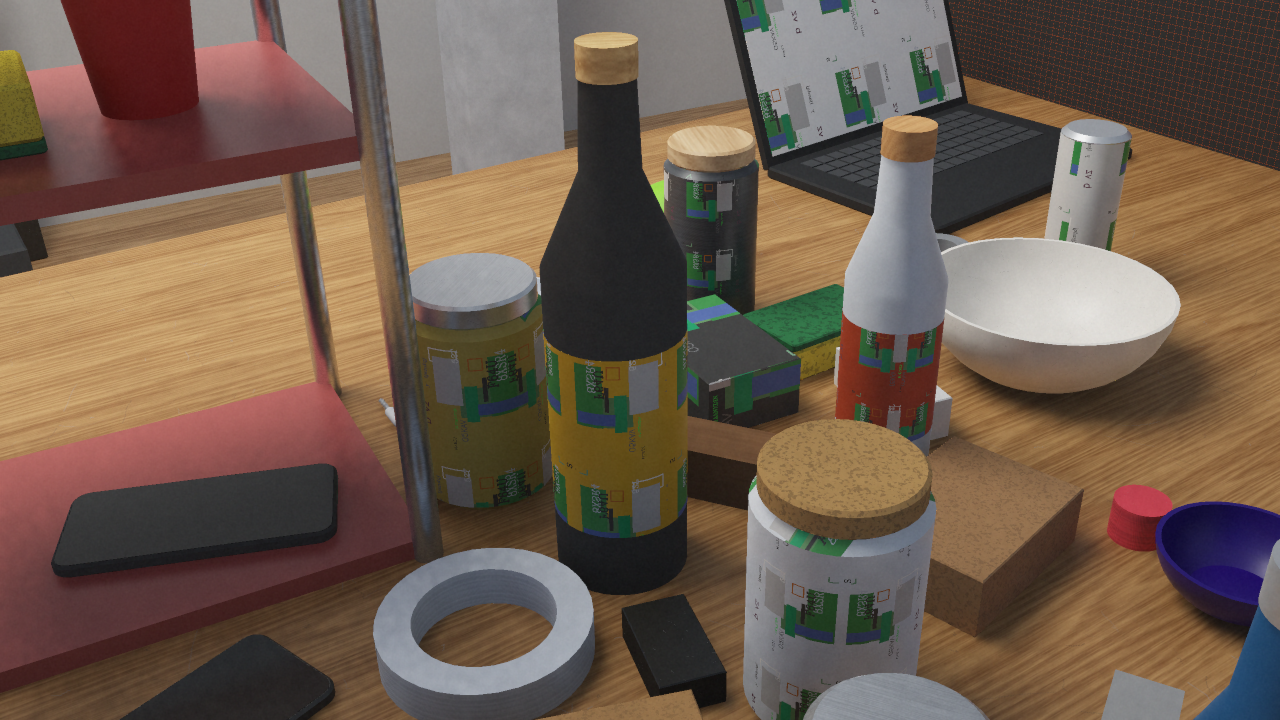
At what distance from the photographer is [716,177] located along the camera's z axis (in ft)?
2.862

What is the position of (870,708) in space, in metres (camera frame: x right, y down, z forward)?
(0.086, 0.130, 0.451)

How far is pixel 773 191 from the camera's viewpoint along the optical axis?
1.216m

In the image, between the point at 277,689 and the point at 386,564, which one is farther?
the point at 386,564

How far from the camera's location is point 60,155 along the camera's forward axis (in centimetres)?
56.8

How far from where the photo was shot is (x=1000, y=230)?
3.669 ft

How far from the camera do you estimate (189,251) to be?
1112mm

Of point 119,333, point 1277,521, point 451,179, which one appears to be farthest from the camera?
point 451,179

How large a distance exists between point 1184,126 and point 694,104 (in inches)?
91.65

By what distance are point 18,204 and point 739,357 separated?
0.456 m

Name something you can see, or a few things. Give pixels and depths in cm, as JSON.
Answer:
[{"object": "bowl", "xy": [1053, 310], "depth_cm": 93.7}]

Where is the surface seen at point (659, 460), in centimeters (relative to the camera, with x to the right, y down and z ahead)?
(1.0, 5.3, 64.3)

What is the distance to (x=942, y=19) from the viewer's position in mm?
1391

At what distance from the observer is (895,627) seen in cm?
54.1

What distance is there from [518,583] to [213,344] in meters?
0.416

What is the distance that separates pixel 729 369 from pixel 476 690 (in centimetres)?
30.8

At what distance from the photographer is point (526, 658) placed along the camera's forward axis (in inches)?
23.66

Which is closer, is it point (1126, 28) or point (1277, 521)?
point (1277, 521)
